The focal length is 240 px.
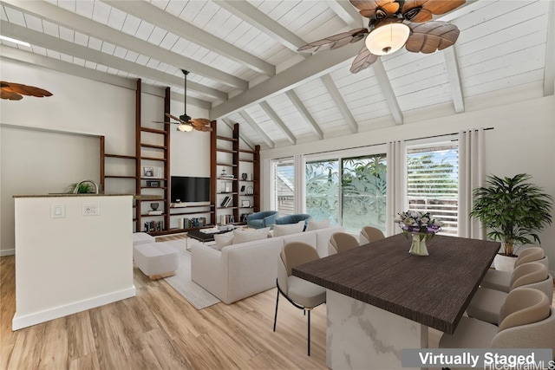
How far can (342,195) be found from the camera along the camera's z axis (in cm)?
600

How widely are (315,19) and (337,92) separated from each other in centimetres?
172

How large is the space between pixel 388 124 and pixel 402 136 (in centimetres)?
42

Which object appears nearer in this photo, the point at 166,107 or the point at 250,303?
the point at 250,303

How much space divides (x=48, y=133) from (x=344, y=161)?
6454 mm

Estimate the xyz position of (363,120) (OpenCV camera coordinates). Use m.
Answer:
(1.93, -1.44, 5.28)

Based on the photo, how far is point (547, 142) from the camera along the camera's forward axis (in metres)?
3.35

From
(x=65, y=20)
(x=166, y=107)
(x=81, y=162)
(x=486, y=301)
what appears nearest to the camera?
(x=486, y=301)

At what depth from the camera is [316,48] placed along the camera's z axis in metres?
2.07

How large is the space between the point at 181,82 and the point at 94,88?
6.23 feet

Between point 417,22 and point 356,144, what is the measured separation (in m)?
3.75

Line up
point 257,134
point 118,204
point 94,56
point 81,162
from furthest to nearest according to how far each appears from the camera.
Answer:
point 257,134 > point 81,162 > point 94,56 > point 118,204

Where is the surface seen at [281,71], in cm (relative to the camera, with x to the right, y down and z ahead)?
(8, -222, 460)

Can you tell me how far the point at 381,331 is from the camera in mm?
1386

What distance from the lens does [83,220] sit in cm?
241

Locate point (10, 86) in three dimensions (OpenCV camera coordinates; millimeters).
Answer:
(-2740, -1016, 2420)

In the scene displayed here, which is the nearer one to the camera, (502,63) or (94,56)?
(502,63)

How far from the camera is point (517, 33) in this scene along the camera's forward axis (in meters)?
2.98

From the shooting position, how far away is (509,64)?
131 inches

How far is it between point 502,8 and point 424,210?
313 cm

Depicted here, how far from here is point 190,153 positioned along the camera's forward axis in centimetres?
684

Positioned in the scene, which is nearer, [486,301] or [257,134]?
[486,301]

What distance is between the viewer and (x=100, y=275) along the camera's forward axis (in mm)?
2527
